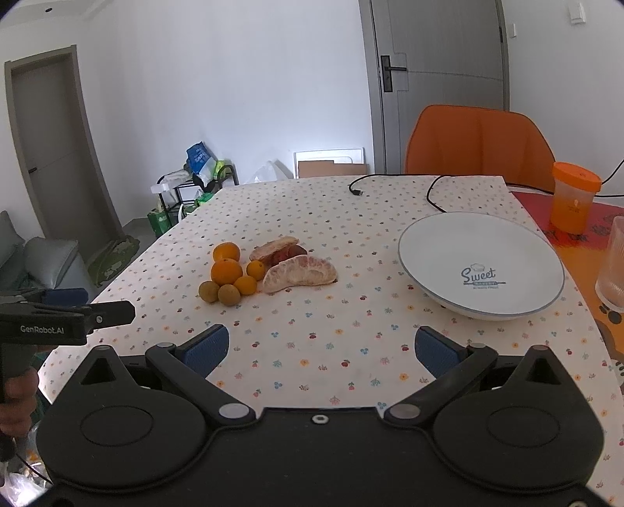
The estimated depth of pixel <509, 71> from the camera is 46.9 inches.
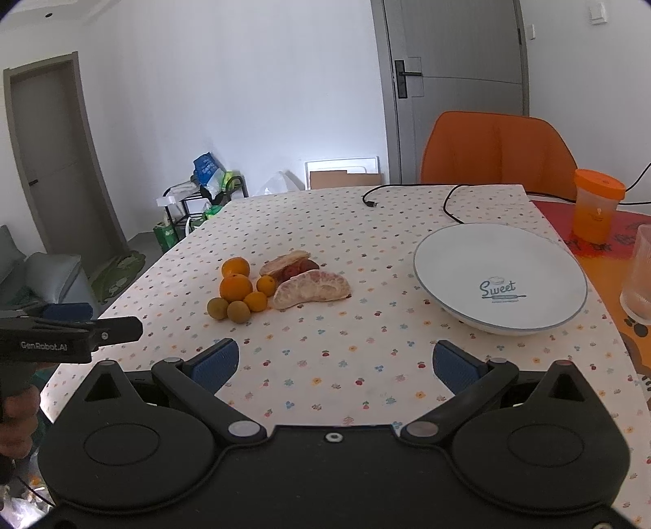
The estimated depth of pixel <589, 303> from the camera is 10.4 inches.
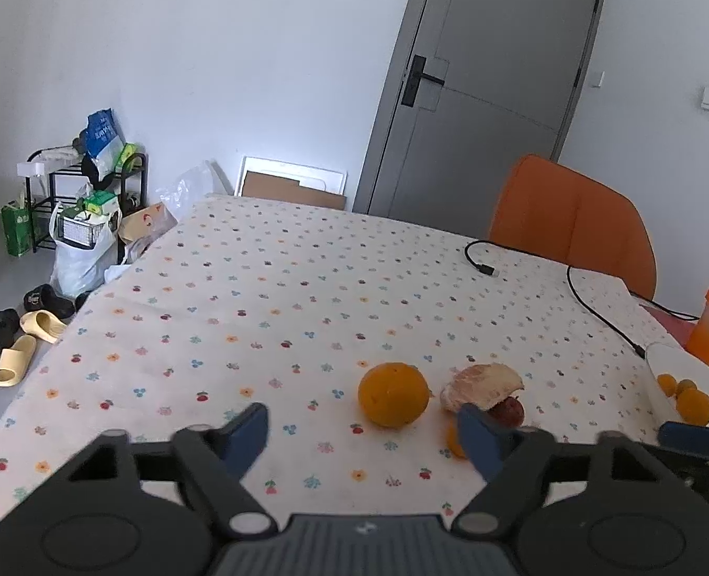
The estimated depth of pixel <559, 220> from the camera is 29.4 inches.
